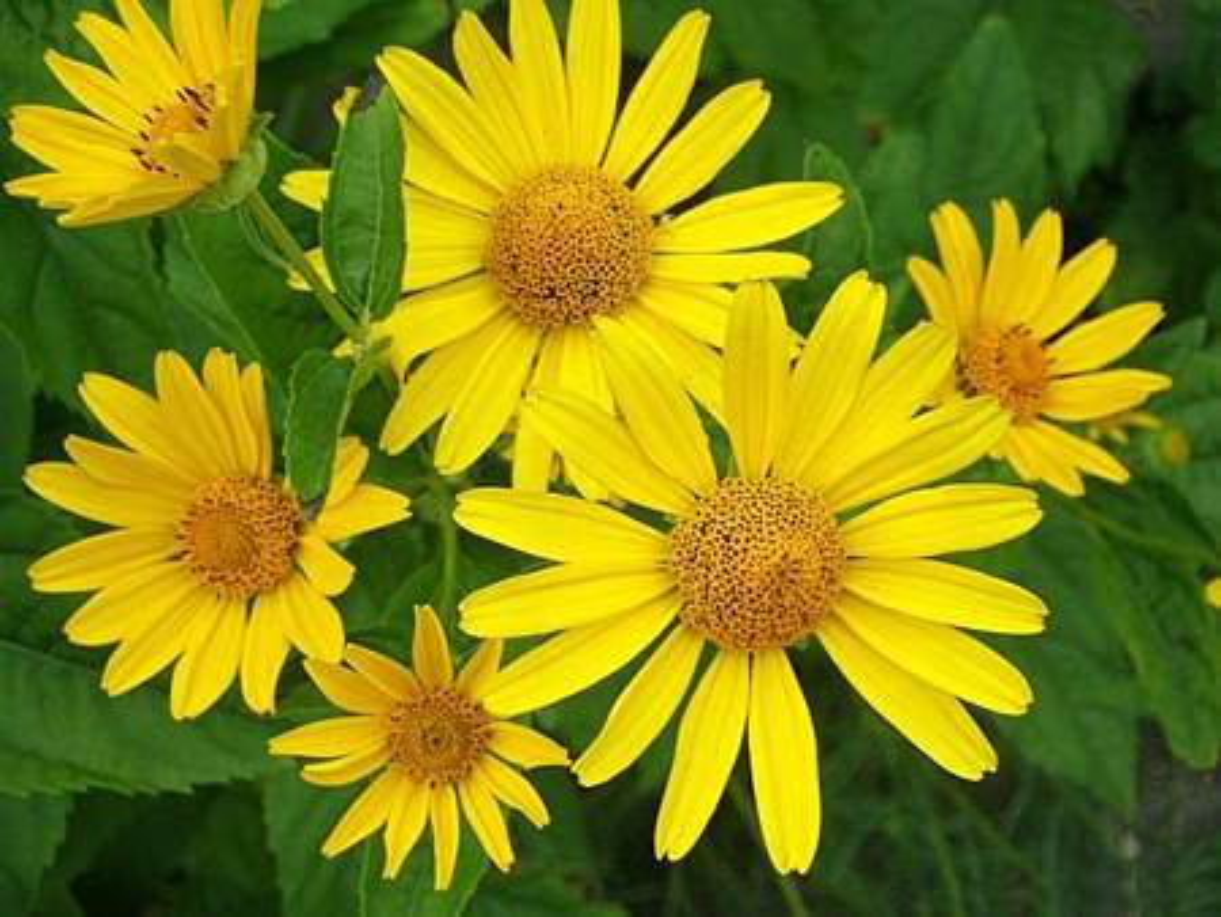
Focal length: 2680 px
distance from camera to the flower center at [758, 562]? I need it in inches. Its depth is about 13 in.
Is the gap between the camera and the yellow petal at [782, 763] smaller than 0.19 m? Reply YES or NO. NO.
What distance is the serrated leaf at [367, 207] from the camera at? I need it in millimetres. Depth: 308 mm.
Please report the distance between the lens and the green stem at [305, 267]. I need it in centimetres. Estimated at 31 cm.
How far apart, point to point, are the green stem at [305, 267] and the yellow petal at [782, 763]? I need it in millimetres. roughly 82 mm
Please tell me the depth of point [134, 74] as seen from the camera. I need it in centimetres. Around 32 cm.
